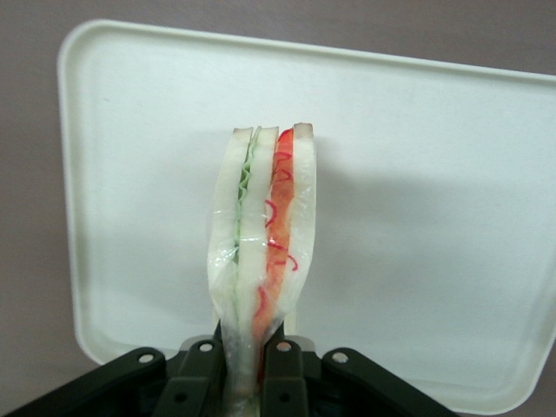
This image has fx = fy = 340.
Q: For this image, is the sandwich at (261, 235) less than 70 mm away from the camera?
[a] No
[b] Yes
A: [a]
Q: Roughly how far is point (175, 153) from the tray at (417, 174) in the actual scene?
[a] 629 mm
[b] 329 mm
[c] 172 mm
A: [c]
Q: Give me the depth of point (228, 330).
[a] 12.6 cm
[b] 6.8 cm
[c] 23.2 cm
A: [a]
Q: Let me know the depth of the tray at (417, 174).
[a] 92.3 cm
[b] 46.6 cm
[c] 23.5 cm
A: [c]
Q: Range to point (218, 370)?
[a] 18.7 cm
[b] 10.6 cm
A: [b]
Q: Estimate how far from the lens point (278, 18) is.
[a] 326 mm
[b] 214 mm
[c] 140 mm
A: [b]
